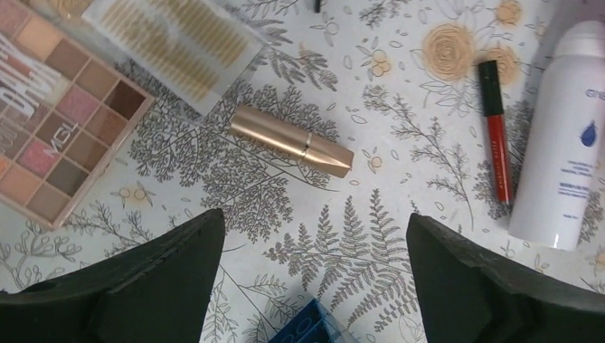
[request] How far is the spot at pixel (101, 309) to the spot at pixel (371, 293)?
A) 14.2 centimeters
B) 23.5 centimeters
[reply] B)
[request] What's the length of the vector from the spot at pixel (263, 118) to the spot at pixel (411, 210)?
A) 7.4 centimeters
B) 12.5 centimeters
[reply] B)
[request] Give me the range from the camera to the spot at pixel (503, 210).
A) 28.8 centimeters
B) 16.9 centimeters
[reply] A)
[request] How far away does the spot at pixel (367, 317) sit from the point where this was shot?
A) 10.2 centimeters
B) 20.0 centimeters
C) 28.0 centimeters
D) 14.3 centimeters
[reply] C)
